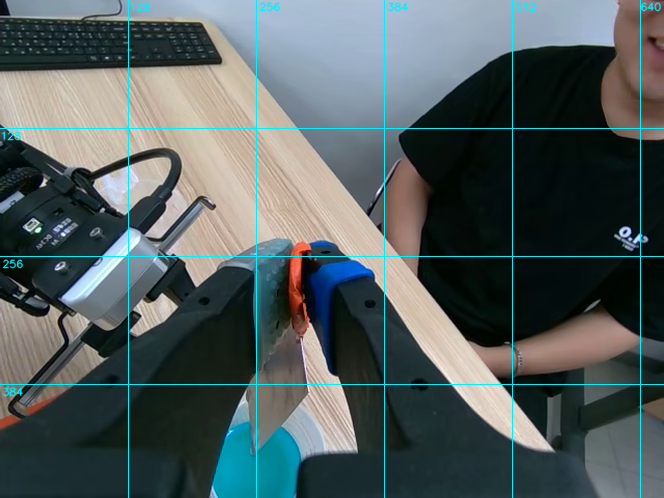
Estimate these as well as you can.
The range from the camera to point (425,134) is 725 mm.
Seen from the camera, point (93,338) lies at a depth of 238 mm.
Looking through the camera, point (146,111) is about 618 mm away.
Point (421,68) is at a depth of 849 mm.
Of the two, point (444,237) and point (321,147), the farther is point (321,147).
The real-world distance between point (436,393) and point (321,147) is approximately 1004 mm.
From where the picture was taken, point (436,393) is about 64 mm away.
